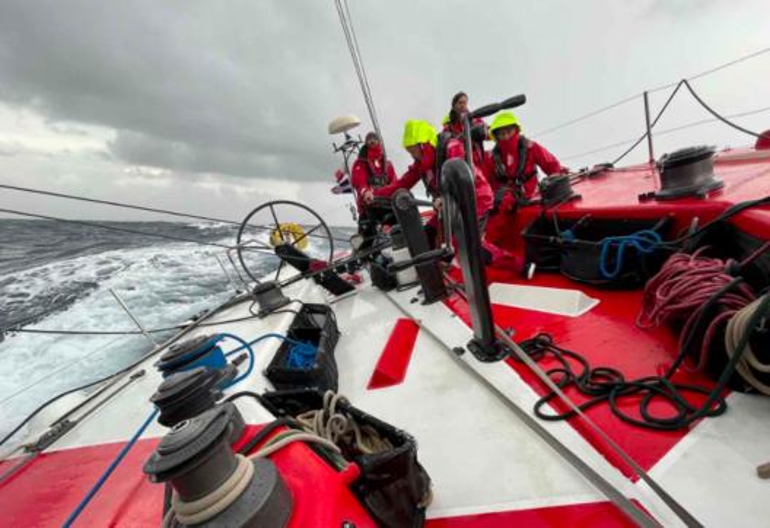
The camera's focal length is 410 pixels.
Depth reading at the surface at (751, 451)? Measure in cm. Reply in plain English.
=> From where the picture was taken, the surface at (751, 451) is about 121 centimeters away.
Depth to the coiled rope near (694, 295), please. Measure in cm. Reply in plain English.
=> In camera coordinates, the coiled rope near (694, 295) has a depth of 148 centimeters.
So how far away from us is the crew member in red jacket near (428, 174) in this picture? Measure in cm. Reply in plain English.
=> The picture puts the crew member in red jacket near (428, 174) at a depth of 381 centimeters.
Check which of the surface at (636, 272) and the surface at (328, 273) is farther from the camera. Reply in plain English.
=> Comparing the surface at (636, 272) with the surface at (328, 273), the object at greater depth is the surface at (328, 273).
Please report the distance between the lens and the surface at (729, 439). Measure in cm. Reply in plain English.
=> Relative to the camera, the surface at (729, 439) sits at a depth of 125 centimeters.
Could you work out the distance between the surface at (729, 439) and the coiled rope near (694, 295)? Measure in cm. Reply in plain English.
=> Taking depth into account, the surface at (729, 439) and the coiled rope near (694, 295) are 49 centimeters apart.
